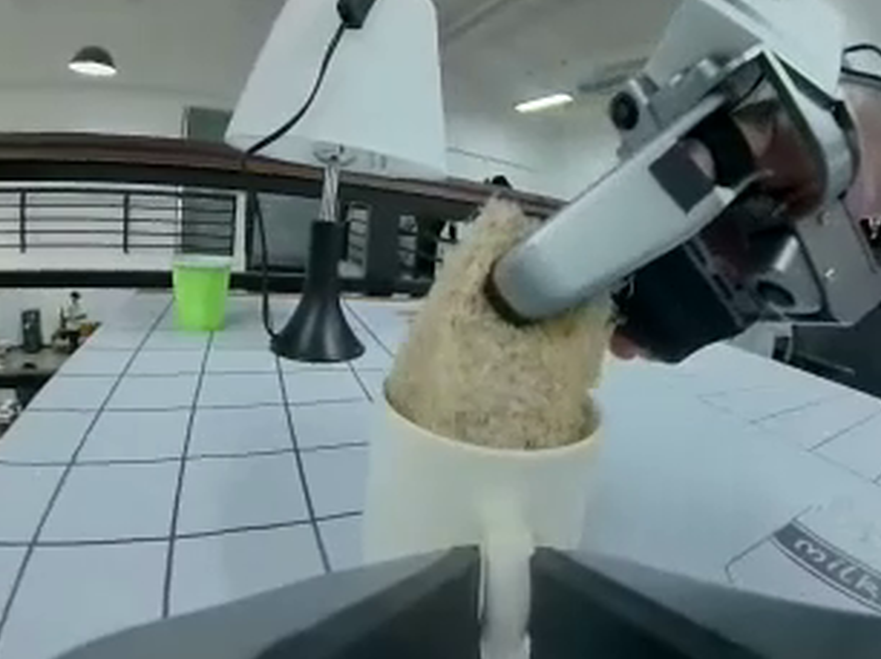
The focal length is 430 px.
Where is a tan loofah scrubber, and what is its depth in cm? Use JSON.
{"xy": [473, 375], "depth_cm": 12.6}
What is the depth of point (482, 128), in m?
5.74
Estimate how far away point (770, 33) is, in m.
0.12
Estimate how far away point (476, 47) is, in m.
5.18
